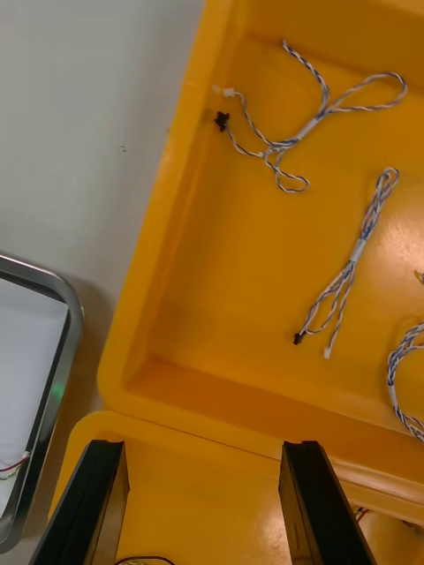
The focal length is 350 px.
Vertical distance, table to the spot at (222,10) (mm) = 57
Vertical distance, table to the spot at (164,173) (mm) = 61
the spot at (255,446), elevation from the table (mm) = 64
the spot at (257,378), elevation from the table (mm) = 0
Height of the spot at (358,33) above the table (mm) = 29
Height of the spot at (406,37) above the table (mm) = 37
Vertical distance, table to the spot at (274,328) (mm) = 0
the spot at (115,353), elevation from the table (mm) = 65
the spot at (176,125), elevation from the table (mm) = 60
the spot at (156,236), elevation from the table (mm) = 63
